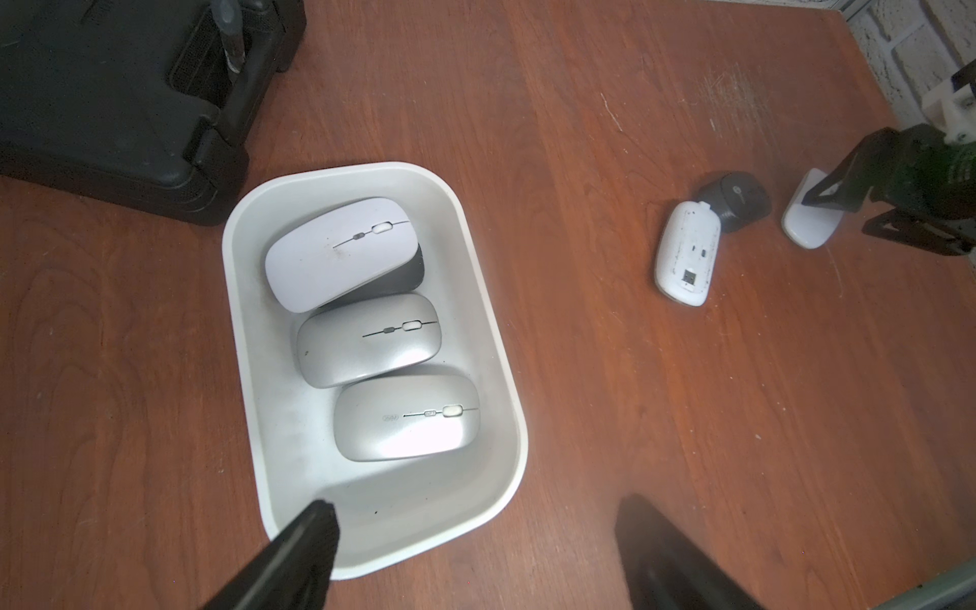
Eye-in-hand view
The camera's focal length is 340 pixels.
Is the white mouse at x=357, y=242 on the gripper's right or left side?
left
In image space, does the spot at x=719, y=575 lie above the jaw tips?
no
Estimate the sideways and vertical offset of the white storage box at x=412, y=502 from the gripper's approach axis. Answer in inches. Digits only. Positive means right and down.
(-2.0, 5.8)
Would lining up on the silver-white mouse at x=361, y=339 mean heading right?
no
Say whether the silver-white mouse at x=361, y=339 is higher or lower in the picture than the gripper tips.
higher
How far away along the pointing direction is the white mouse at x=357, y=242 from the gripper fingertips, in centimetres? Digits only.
18.5
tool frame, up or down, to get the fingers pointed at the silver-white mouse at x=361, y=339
down
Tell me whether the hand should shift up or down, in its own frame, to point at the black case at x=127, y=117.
up
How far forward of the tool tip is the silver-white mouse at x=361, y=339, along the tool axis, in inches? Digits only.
6.4
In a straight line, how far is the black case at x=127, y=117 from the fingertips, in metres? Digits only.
0.327
